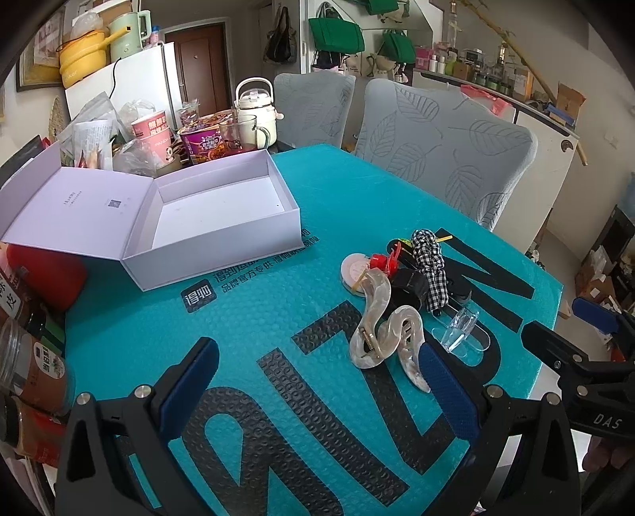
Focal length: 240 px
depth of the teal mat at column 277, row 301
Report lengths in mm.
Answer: 238 millimetres.
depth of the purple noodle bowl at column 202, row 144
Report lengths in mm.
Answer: 446 millimetres.
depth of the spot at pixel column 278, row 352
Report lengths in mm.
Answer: 201 millimetres.
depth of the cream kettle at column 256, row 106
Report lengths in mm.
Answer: 462 millimetres.
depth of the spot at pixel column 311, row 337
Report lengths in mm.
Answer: 211 millimetres.
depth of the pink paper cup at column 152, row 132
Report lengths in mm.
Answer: 356 millimetres.
